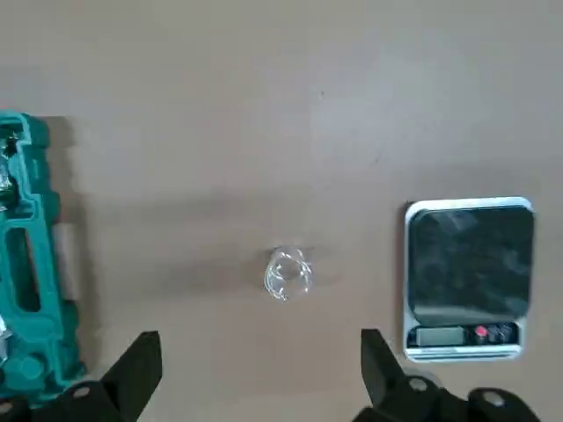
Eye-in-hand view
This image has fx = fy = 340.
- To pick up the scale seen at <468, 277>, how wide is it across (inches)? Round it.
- 6 in
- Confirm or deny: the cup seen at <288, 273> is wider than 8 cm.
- No
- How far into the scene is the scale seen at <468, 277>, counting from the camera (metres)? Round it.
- 0.39 m
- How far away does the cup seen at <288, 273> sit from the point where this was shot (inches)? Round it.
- 17 in
